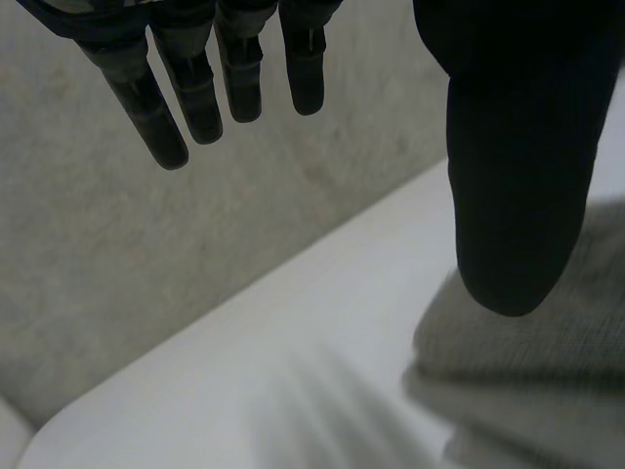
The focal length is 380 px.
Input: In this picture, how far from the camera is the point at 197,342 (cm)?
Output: About 57.4 centimetres.
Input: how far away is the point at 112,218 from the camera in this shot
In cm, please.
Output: About 58.6 centimetres.
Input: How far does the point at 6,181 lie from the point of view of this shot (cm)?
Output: About 53.4 centimetres.
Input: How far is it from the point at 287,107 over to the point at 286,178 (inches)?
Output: About 4.7 inches.
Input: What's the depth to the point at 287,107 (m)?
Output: About 0.658 metres.
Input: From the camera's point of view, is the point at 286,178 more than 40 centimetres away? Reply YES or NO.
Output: YES.
